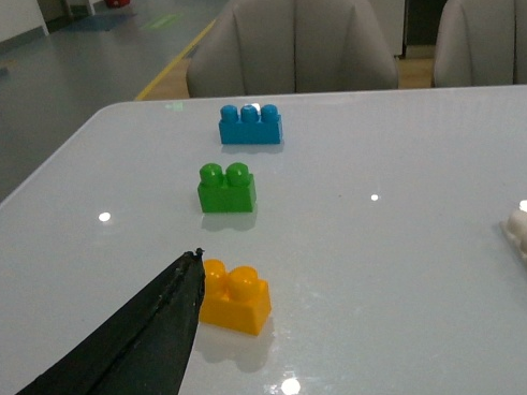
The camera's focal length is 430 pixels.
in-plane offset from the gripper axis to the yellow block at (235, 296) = left: 9 cm / down: 22 cm
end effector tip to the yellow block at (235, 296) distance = 29 cm
